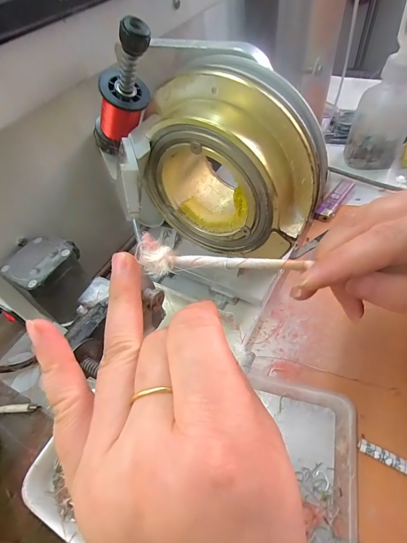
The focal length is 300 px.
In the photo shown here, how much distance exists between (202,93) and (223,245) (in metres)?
0.093

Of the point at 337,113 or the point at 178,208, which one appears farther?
the point at 337,113

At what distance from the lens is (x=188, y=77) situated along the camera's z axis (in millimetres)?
154

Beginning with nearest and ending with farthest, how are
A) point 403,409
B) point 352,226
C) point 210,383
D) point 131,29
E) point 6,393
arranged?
point 210,383 → point 131,29 → point 352,226 → point 403,409 → point 6,393

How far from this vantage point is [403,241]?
0.444 feet

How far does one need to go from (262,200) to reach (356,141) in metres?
0.323

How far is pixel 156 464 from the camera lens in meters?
0.086

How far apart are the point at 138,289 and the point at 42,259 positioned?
122 mm

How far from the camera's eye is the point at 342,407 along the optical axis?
0.758 feet

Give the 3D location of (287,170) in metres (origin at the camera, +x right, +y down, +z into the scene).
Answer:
(0.046, -0.055, 0.164)

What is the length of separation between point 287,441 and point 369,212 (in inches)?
6.76

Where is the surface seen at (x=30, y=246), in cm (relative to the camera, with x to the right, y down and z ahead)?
(-13.2, -1.9, 23.0)

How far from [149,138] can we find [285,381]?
0.210 metres

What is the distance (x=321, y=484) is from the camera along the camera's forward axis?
0.204m

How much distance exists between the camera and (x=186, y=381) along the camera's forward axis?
0.096m

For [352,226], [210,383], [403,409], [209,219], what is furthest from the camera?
[403,409]

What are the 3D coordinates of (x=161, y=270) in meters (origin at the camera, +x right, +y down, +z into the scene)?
(-0.021, -0.001, 0.153)

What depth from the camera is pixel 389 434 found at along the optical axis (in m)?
0.221

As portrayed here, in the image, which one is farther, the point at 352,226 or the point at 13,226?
the point at 13,226

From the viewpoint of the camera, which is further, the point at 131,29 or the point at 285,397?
the point at 285,397

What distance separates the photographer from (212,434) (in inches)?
3.43

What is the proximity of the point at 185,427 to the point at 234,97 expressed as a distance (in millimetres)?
147

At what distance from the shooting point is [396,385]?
239mm
